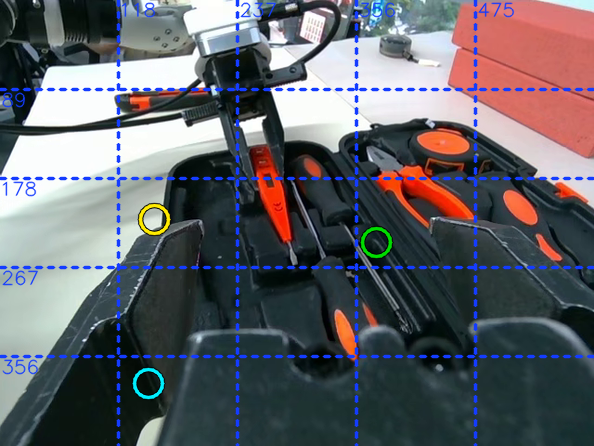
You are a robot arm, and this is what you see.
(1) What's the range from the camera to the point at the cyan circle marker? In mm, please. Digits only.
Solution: 63
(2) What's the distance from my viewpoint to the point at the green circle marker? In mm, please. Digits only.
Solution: 242
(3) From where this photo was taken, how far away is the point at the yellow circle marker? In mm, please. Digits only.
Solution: 287
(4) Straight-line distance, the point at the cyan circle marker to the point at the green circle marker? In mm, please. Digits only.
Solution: 197
